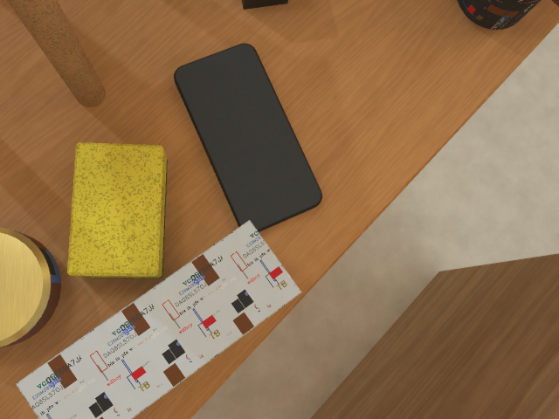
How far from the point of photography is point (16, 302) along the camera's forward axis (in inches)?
15.09

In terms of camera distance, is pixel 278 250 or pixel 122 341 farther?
pixel 278 250

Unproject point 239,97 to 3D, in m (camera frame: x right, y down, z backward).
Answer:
(-0.032, -0.091, -0.453)

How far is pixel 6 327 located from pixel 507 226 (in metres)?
1.237

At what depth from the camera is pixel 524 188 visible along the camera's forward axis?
54.61 inches

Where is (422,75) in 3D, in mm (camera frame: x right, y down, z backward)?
(123, -116, -482)

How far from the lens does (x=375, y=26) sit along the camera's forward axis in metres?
0.485

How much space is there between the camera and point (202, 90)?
0.450 meters

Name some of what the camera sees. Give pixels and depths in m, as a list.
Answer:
- phone (247, 137): 0.448 m
- sponge (118, 211): 0.400 m

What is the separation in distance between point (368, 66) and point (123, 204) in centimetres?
23.6

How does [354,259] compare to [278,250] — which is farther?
[354,259]

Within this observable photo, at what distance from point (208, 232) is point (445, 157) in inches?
41.71

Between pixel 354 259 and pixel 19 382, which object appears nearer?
pixel 19 382

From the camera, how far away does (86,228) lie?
0.395 m

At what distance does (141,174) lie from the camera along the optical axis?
0.406 metres

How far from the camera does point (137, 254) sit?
39.6 cm

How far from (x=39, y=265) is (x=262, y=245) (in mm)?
160

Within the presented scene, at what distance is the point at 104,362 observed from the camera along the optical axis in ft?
1.102
